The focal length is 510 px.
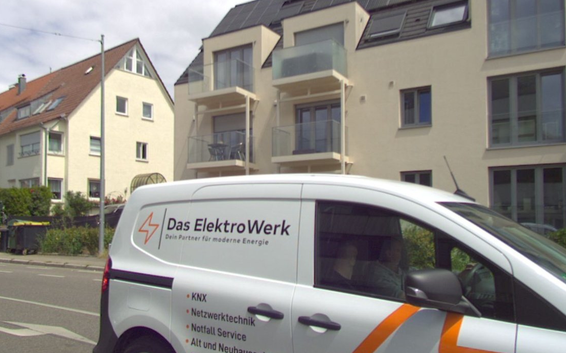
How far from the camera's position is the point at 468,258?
2.56m

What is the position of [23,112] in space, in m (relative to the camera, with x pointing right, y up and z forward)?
(-19.84, 4.81, 37.01)

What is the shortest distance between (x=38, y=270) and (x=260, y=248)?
552 inches

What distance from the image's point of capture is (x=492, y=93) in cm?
1716

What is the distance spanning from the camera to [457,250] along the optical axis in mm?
2606

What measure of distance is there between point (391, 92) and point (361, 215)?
16.1m

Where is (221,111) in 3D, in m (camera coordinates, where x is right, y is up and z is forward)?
(-2.61, 2.66, 21.45)

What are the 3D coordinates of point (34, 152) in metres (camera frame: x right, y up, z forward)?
(-15.70, 1.54, 30.68)

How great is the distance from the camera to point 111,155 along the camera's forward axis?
33.5 meters

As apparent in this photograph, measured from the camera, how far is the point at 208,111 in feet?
68.2

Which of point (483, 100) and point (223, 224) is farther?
point (483, 100)

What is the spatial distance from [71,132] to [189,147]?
1305cm

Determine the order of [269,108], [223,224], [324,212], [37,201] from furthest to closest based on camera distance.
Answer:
1. [37,201]
2. [269,108]
3. [223,224]
4. [324,212]

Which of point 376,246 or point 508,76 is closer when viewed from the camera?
point 376,246

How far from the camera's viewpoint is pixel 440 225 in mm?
2648

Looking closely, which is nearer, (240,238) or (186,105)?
(240,238)

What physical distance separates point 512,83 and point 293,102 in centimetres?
726

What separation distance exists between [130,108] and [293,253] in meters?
33.9

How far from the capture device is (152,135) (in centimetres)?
3666

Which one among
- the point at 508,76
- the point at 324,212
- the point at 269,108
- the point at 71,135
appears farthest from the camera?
the point at 71,135

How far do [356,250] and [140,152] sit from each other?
36809 millimetres

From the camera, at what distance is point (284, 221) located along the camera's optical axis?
3.23 m

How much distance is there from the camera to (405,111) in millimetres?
18408
